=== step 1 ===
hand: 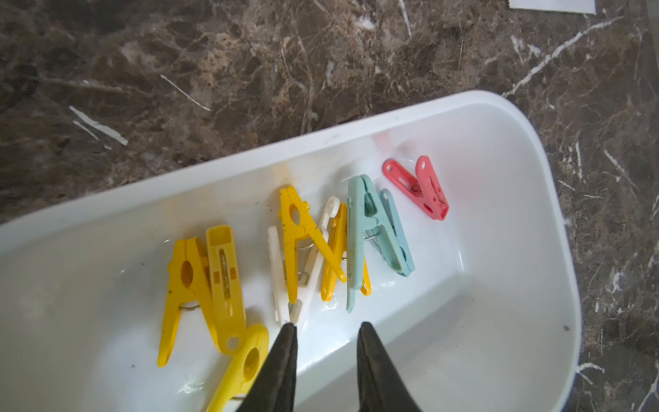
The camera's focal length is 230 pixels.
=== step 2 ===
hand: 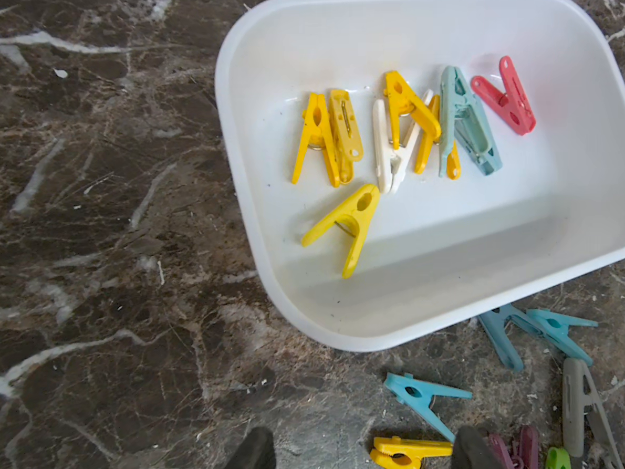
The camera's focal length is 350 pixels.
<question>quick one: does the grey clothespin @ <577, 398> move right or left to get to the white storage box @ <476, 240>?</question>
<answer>Left.</answer>
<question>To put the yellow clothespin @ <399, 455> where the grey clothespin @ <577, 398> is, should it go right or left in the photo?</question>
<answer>Right.</answer>
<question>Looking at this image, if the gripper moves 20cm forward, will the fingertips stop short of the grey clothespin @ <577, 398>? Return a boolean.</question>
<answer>False</answer>
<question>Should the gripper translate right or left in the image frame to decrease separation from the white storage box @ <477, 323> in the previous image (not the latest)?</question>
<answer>Right.</answer>
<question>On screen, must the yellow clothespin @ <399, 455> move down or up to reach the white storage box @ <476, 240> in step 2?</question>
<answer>Up.</answer>
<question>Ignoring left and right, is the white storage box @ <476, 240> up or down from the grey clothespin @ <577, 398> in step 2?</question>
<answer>Up.</answer>
